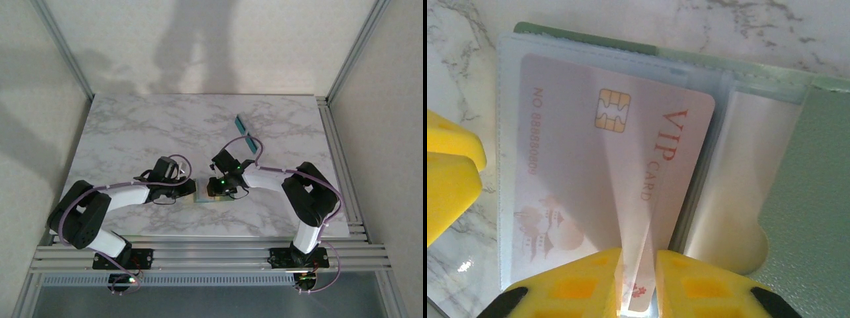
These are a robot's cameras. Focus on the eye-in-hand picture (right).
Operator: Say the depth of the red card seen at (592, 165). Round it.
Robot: 3 inches.
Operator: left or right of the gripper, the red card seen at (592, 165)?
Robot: Left.
